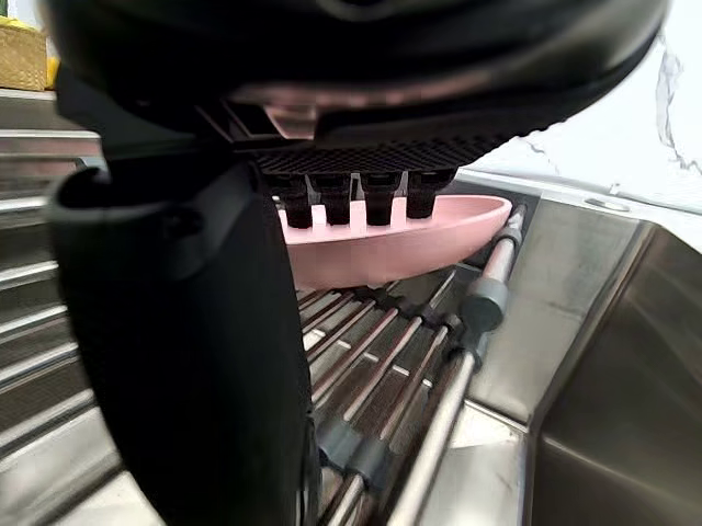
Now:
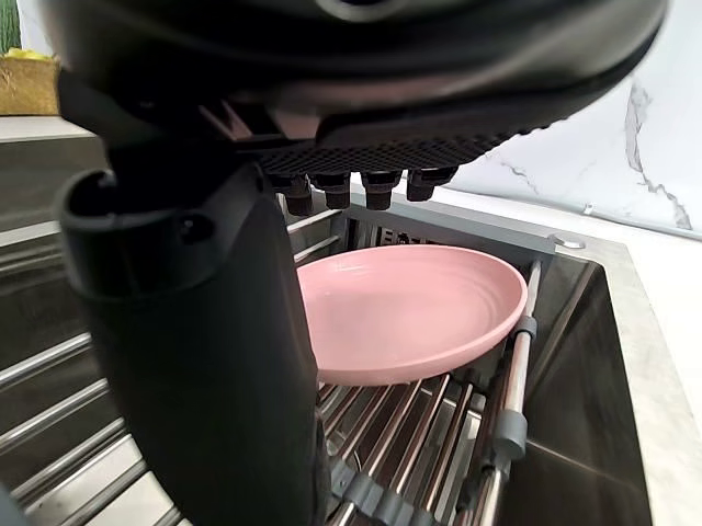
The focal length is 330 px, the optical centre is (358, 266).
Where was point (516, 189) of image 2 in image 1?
[536, 169]
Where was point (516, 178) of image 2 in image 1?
[535, 156]
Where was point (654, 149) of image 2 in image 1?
[686, 122]
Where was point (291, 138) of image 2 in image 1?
on the gripper
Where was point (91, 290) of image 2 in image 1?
on the gripper
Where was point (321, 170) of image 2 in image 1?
on the gripper
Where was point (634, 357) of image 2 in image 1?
out of view
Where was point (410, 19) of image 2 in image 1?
on the gripper
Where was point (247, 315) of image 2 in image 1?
on the gripper
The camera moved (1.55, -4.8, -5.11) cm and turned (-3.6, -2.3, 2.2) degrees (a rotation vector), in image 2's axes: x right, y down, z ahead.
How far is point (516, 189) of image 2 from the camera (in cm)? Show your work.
In image 1: (536, 169)
Lens distortion: small
Without the rotation = (536, 169) rotated by (3.6, 2.3, -2.2) degrees = (553, 136)
Parallax in y = 136 − 189 = -53 px
Pixels from centre = 136 − 266 = -130 px
Depth = (focal length × move down − pixels from centre × move ahead) / parallax = (330 × (-4.8) − (-130) × (-5.11)) / (-53) = (-1584 − 664.3) / (-53) = -2248.3 / (-53) = 42.4 cm
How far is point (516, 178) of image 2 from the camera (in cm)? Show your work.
In image 1: (535, 156)
Lens distortion: small
Without the rotation = (535, 156) rotated by (3.6, 2.3, -2.2) degrees = (552, 122)
Parallax in y = 122 − 178 = -56 px
Pixels from centre = 122 − 266 = -144 px
Depth = (focal length × move down − pixels from centre × move ahead) / parallax = (330 × (-4.8) − (-144) × (-5.11)) / (-56) = (-1584 − 735.84) / (-56) = -2319.84 / (-56) = 41.4 cm
